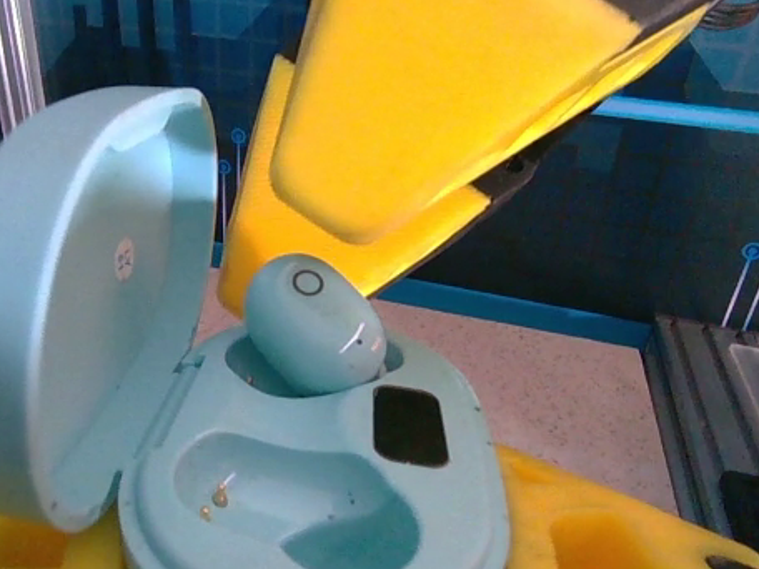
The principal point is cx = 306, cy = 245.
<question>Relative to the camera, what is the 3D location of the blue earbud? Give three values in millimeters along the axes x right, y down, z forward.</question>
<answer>(1, 11, 82)</answer>
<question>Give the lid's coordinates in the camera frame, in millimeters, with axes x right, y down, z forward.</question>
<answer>(-24, 2, 68)</answer>
